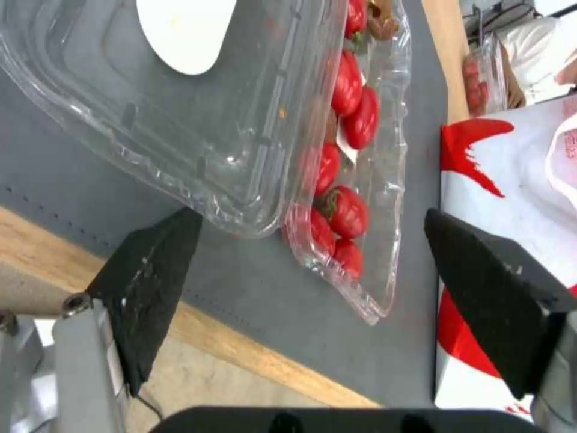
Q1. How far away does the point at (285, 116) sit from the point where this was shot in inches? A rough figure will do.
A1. 7 in.

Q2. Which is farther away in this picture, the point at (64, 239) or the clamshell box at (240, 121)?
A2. The clamshell box at (240, 121).

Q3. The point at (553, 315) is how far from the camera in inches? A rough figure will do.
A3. 3 in.

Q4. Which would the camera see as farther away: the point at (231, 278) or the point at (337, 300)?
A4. The point at (337, 300).

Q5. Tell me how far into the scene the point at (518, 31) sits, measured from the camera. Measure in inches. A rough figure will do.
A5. 69 in.

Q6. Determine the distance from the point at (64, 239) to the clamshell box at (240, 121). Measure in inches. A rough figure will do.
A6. 3 in.

